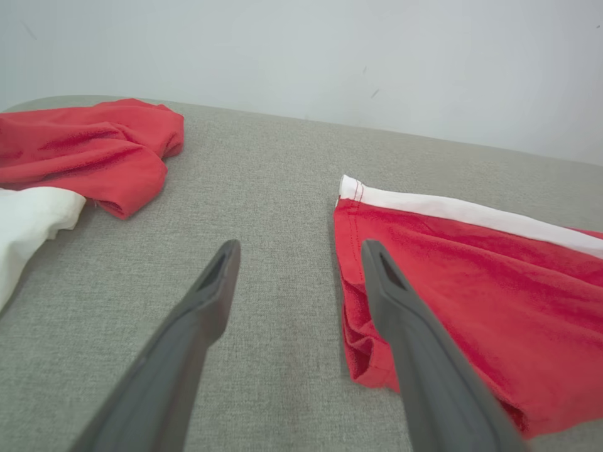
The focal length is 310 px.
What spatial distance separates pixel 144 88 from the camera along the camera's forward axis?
19.68 inches

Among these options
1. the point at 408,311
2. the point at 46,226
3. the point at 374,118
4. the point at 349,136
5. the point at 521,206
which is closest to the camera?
the point at 408,311

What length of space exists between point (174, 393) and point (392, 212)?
0.19 metres

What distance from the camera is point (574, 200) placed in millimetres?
359

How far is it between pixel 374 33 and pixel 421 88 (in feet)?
0.45

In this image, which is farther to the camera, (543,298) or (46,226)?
(543,298)

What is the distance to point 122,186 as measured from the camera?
193 millimetres

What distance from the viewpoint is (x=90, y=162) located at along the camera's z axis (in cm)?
20.1

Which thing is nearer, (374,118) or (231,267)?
(231,267)

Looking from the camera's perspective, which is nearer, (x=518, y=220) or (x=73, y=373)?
(x=73, y=373)

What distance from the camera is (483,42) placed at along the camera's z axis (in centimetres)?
51.5

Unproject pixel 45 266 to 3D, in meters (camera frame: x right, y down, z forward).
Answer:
(-0.147, 0.023, 0.170)

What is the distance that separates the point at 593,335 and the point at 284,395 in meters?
0.19

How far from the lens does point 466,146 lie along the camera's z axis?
1.446 feet

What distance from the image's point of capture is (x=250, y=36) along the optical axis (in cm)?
47.1

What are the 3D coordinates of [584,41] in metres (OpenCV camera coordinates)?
(0.511, -0.334, 0.527)

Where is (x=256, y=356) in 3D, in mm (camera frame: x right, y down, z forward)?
(-24, 68, 160)

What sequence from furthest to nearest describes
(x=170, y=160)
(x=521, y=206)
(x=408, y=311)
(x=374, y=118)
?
(x=374, y=118) > (x=521, y=206) > (x=170, y=160) > (x=408, y=311)

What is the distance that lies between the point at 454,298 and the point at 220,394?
0.15m

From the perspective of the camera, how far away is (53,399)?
0.432ft

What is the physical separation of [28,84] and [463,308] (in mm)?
678

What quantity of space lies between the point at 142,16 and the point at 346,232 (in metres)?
0.47

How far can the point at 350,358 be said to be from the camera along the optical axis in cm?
16.6
